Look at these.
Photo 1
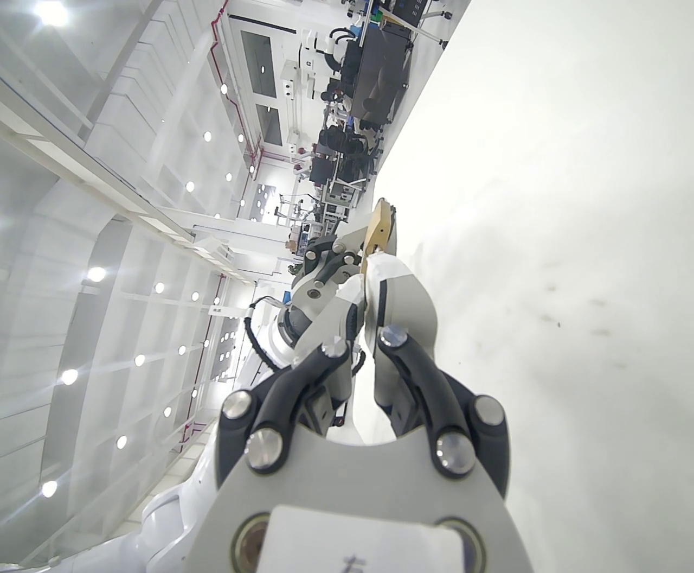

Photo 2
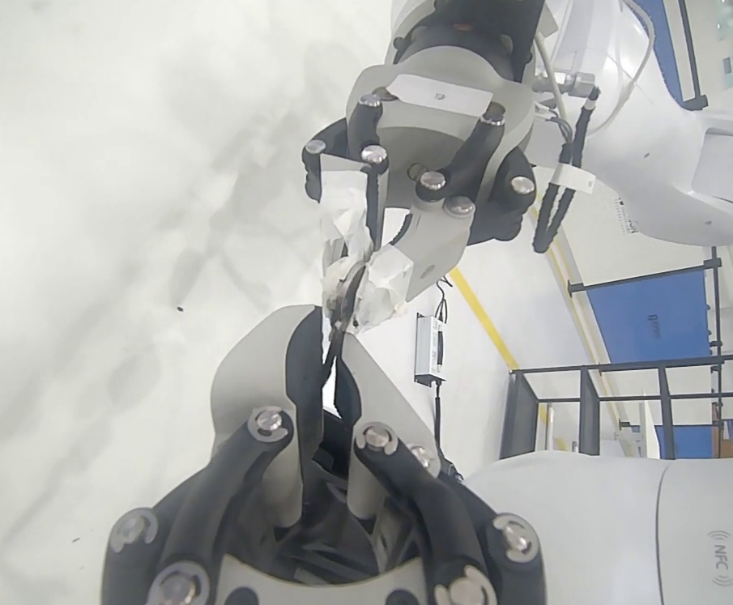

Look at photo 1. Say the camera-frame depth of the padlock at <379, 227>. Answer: About 0.17 m from the camera.
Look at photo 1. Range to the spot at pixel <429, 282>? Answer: Around 0.29 m.
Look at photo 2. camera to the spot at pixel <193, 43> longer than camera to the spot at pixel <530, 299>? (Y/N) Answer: N.
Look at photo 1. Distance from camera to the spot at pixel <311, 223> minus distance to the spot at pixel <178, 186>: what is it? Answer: The gap is 1.30 m.
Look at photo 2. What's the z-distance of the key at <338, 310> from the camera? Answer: Approximately 0.12 m.
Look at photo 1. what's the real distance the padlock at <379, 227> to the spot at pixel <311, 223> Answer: Estimated: 5.62 m.
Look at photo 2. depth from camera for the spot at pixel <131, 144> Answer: Its depth is about 0.17 m.
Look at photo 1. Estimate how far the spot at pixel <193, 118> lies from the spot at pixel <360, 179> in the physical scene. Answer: About 3.07 m.
